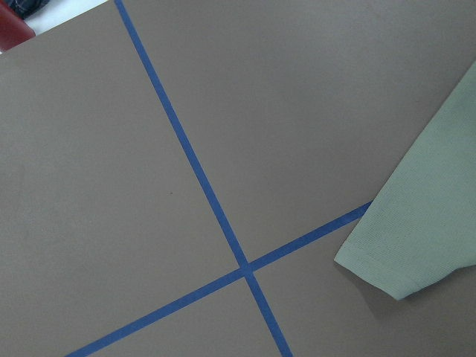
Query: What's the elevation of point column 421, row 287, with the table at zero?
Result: about 1.7cm
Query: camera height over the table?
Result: about 37.6cm
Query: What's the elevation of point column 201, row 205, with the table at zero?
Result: about 0.0cm
